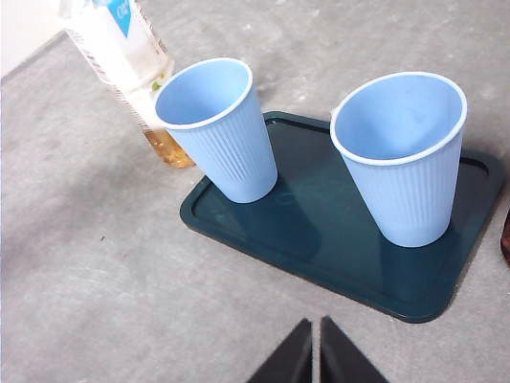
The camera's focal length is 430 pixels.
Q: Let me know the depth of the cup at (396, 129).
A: 31.8 centimeters
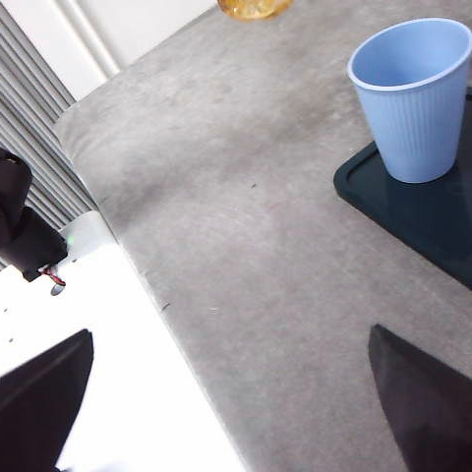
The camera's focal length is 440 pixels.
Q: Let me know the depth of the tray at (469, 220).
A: 33.4 centimeters
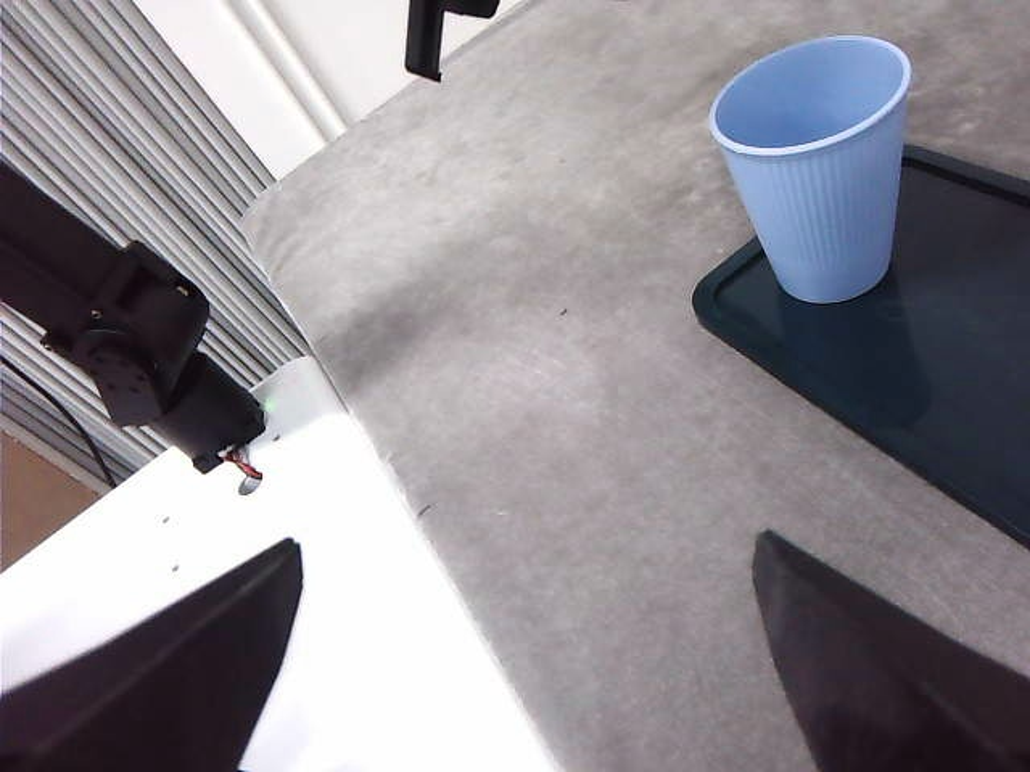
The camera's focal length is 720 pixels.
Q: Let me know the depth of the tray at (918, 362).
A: 33.6 centimeters
